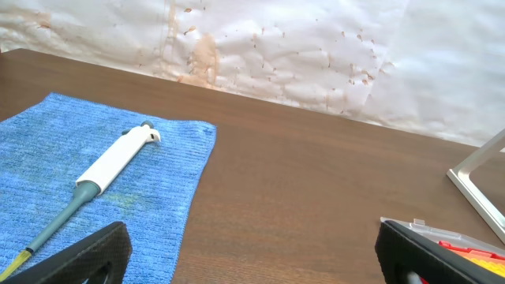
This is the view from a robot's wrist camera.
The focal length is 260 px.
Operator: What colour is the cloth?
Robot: The cloth is blue.
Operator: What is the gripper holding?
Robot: nothing
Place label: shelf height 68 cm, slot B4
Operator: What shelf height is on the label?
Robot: 68 cm
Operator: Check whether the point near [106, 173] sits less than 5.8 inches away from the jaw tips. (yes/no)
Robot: No
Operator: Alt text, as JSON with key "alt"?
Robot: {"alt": "A tool with a white handle lying on a cloth on a wooden table"}
